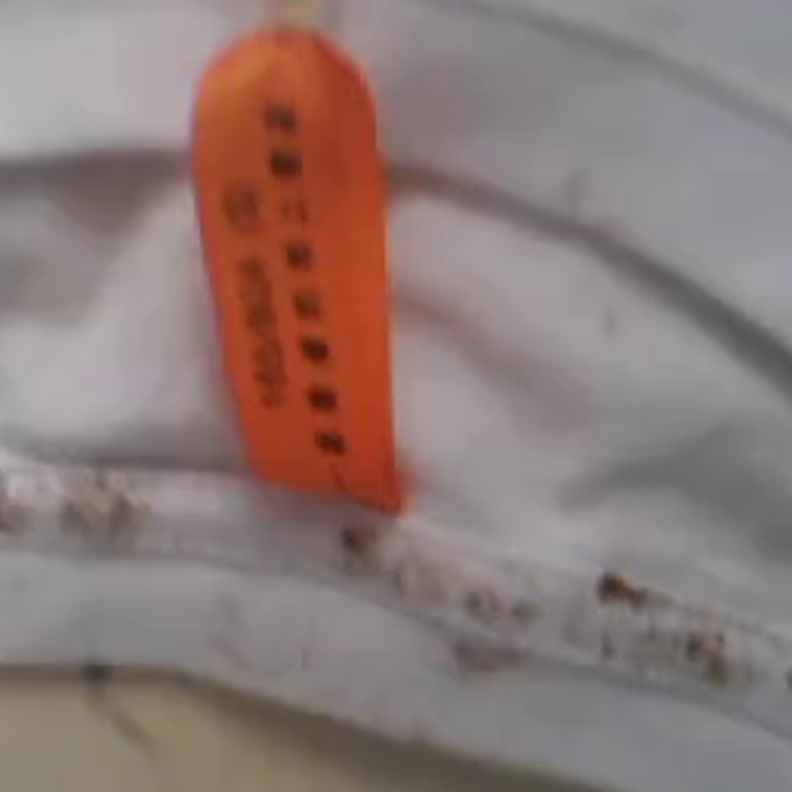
Please estimate the real-world length of the orange neck tag, taking its longest visible dimension. (in centimetres) 4.5
How broad is the orange neck tag? (in centimetres) 1.8
Work out how far the orange neck tag is from the camera's viewpoint. (in centimetres) 13.4
